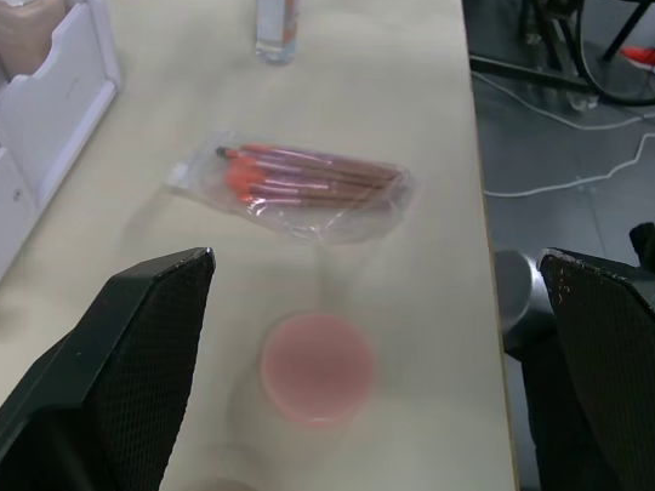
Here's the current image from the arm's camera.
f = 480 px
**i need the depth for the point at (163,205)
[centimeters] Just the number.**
28.2

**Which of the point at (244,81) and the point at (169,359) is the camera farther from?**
point at (244,81)

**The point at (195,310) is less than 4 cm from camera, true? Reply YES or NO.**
NO

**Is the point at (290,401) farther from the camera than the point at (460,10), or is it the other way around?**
point at (460,10)

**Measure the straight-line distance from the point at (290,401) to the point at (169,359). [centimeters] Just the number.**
15.2

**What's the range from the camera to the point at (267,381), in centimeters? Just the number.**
22.3

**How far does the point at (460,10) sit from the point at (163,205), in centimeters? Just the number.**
36.7

